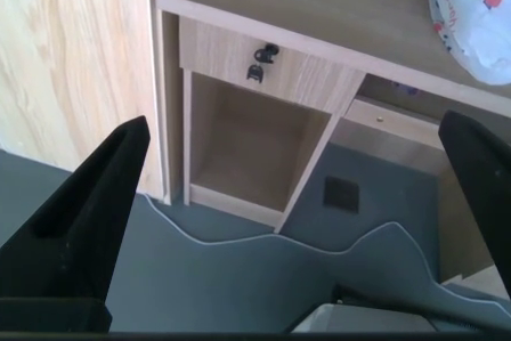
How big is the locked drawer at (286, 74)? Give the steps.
True size ≈ 28.5 cm
Edge pixels: (180, 41), (353, 95)
Apparent size = √((353 − 180)² + (95 − 41)²) = 181 px
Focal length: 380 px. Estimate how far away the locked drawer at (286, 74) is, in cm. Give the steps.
Depth = focal length × true size ÷ apparent size = 380 × 28.5 ÷ 181 = 59.8 cm
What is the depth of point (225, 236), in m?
1.069
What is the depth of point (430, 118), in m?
0.601
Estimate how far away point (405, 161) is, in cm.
127.4
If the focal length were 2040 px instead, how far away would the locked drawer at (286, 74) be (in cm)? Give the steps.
Depth = focal length × true size ÷ apparent size = 2040 × 28.5 ÷ 181 = 321.2 cm
